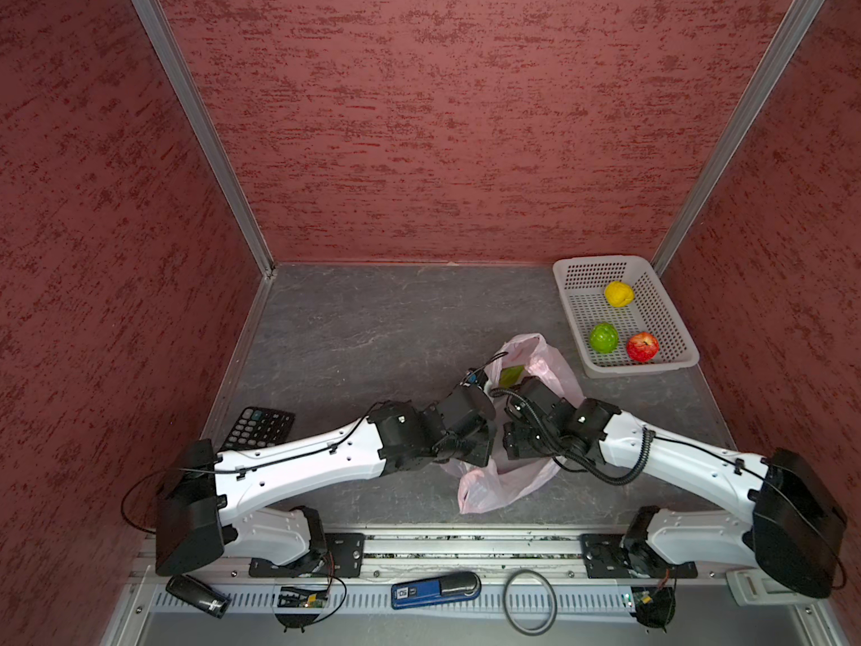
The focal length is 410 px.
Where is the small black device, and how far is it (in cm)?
(204, 597), 68.5 cm
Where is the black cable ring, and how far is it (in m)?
(526, 571), 0.733 m
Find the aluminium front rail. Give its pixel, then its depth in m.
(530, 557), 0.765 m
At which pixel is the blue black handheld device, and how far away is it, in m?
(465, 584), 0.677 m
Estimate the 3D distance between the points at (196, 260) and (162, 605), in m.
0.663
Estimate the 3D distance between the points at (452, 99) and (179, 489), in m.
0.839
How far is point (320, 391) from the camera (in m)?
0.974
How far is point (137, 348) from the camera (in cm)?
74.4
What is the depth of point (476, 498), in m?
0.666
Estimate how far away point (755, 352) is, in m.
0.890
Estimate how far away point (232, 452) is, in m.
0.442
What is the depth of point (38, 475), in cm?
56.3
